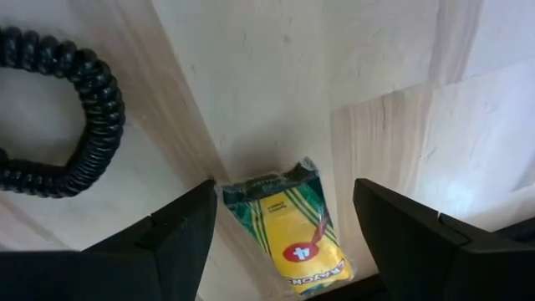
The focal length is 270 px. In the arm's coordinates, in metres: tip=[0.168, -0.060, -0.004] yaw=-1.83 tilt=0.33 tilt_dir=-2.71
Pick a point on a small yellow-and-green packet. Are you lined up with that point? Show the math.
Small yellow-and-green packet: at (292, 230)
Where the gripper would land: (292, 194)
Offset right in the picture ≈ -0.003 m
Offset up in the picture ≈ -0.006 m
Picture right, in the arm's axes = (cos(yaw), sin(yaw)) = (cos(-1.83), sin(-1.83)) = (-0.256, -0.967)
Picture up, in the arm's axes = (-sin(yaw), cos(yaw)) = (0.967, -0.256)
Move = offset right * picture right + offset up * picture up = -0.003 * (-0.256, -0.967) + (-0.006) * (0.967, -0.256) = (-0.005, 0.004) m
Target = tip + move = (0.168, -0.060) + (-0.005, 0.004) = (0.163, -0.056) m
Distance to move = sqrt((-0.005)^2 + 0.004^2) = 0.006 m
Lined up (within 0.02 m)? 0.006 < 0.02, so yes
